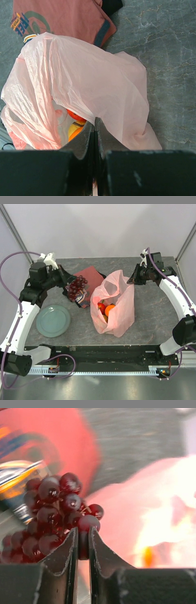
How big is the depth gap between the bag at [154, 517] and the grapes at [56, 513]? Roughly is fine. 12 cm
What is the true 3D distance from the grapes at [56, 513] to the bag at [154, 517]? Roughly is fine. 17 cm
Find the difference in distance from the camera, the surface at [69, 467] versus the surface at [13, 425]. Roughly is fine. 9 cm
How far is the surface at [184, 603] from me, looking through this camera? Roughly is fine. 3 cm
